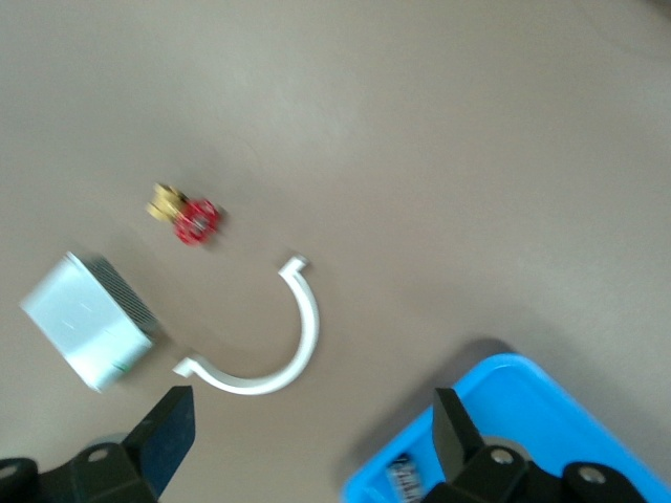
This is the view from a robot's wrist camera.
| estimated depth of the grey metal box at (x=87, y=333) | 457 millimetres |
| camera-to-spot at pixel (x=67, y=83) distance | 464 millimetres |
| the spot at pixel (x=229, y=138) depth | 445 millimetres |
| camera range to the red-handled brass valve at (x=187, y=217) | 415 millimetres |
| lens-to-clip at (x=301, y=356) distance | 439 millimetres |
